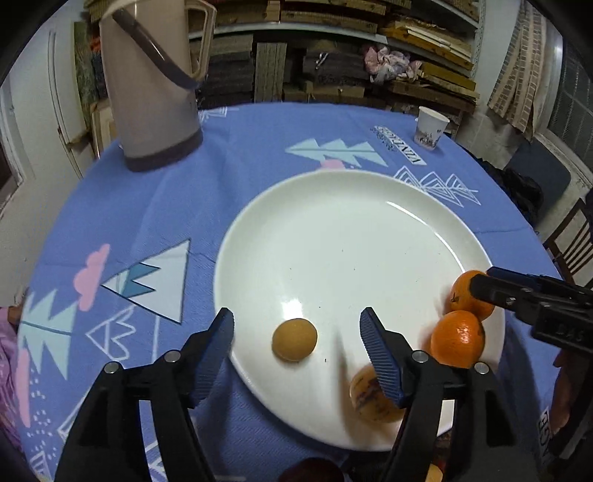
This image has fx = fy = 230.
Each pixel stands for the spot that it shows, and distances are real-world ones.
**Question:** Now find how far the point at [290, 86] is from the point at [249, 429].
**Answer:** roughly 1.616 metres

**Question:** Is a white plate visible? (yes/no)
**Answer:** yes

**Question:** Compute the depth of the point at [377, 200] in camera coordinates.
**Answer:** That's 0.241 metres.

